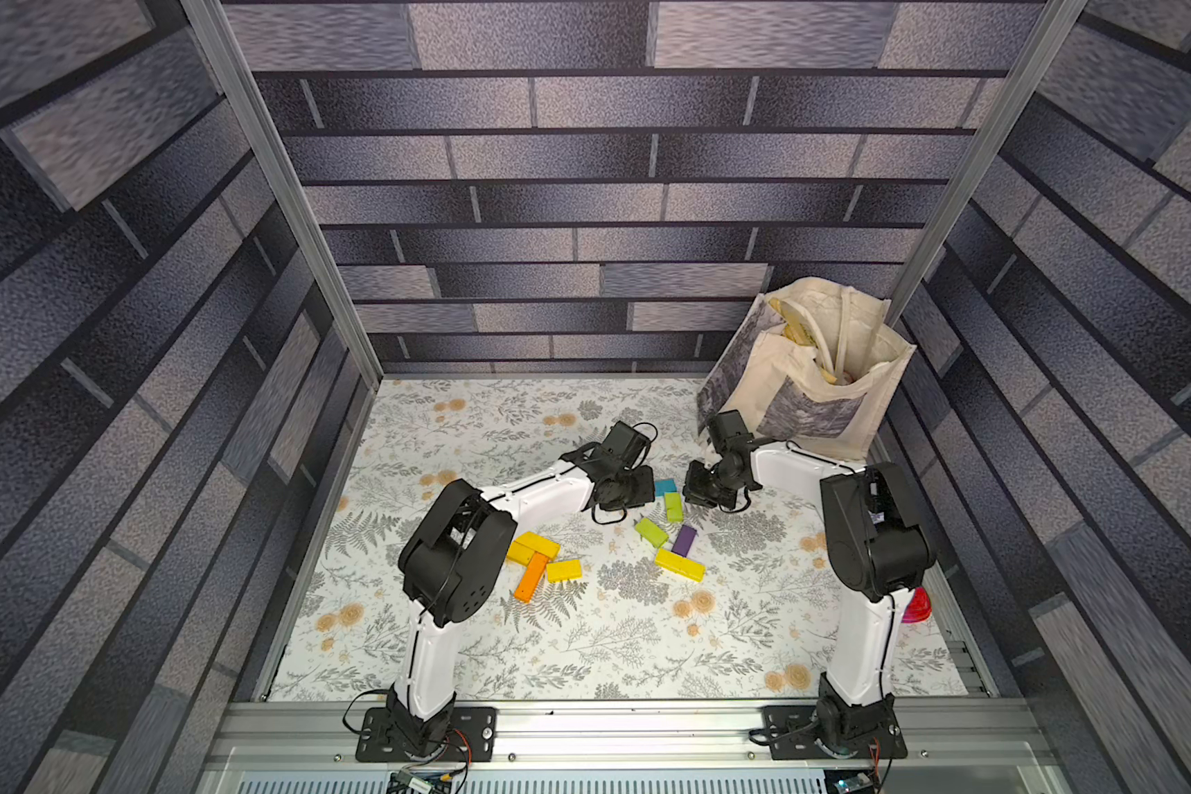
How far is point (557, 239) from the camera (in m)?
1.005
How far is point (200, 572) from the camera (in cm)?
71.5
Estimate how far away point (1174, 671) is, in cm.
58.4
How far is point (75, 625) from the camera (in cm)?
54.0
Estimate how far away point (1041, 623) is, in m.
0.754
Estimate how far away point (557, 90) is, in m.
0.807
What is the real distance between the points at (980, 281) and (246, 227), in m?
1.241
